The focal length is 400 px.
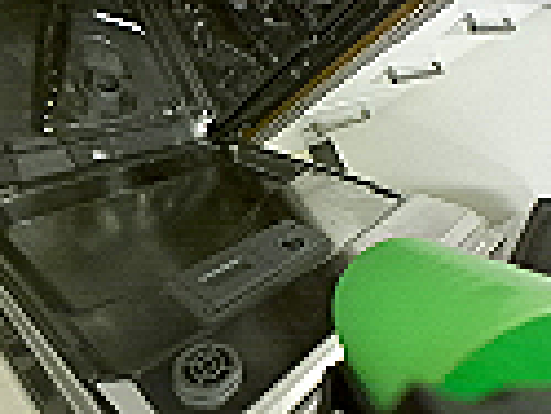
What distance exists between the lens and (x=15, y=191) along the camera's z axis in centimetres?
68.3

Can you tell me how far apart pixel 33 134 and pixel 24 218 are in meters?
0.224

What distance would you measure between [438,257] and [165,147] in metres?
0.890

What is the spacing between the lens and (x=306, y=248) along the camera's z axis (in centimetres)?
49.5

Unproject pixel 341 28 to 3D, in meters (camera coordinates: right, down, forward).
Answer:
(0.116, -0.313, 0.697)

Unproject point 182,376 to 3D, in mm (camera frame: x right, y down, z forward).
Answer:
(-71, 130, 308)

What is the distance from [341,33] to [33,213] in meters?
0.604

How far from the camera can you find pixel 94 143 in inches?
33.96

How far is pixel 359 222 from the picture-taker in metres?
0.586

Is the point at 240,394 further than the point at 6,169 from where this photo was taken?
No

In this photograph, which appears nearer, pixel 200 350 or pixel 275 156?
pixel 200 350

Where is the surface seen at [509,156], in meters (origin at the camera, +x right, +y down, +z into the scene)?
(0.618, -0.134, 1.041)

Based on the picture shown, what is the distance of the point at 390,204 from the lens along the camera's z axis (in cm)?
62.6

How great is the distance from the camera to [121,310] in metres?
0.424

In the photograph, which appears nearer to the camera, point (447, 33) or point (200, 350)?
point (200, 350)

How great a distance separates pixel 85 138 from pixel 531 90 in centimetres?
104.7

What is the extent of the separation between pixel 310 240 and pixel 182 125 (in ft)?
2.004

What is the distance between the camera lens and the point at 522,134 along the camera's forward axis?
3.303ft

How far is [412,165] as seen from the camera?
4.051 ft

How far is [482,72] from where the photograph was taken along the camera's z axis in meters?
1.029

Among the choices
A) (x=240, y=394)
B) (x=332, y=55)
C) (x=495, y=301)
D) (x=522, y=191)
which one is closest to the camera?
(x=495, y=301)

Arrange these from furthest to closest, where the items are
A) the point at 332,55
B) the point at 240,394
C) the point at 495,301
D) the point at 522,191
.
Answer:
the point at 522,191, the point at 332,55, the point at 240,394, the point at 495,301

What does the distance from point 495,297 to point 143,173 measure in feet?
2.529
